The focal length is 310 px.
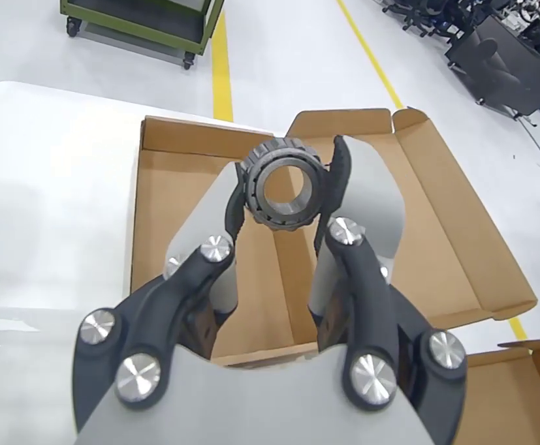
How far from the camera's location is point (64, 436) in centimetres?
31.1

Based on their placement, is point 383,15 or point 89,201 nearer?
point 89,201

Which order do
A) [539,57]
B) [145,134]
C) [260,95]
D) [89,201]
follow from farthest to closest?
1. [539,57]
2. [260,95]
3. [145,134]
4. [89,201]

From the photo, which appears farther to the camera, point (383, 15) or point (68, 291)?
point (383, 15)

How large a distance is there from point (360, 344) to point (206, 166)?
46.5cm

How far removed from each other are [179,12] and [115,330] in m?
1.77

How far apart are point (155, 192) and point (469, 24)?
14.125 ft

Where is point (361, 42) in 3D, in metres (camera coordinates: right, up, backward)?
(0.792, 1.549, -2.468)

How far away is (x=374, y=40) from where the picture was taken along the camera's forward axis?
2.64m

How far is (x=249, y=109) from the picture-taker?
1.50m

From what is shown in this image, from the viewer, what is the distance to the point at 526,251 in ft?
6.77

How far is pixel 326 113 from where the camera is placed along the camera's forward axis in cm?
48.2

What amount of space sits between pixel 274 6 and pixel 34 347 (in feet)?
8.38

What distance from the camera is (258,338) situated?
1.362 feet

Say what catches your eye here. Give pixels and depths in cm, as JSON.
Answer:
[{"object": "bearing", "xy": [283, 188], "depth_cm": 48.5}]

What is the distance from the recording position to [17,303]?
33.9 centimetres

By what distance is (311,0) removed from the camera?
8.152 feet

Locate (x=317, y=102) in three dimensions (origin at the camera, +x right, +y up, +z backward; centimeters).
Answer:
(27.1, 70.5, -175.8)
